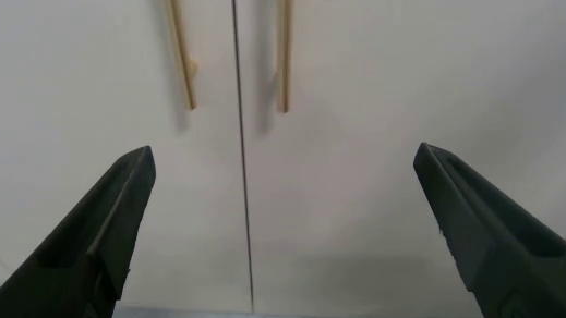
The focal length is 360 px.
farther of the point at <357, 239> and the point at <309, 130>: point at <357, 239>
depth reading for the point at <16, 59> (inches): 10.7
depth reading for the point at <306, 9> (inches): 10.1
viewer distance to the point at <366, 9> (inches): 10.2
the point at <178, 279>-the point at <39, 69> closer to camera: point at <39, 69>
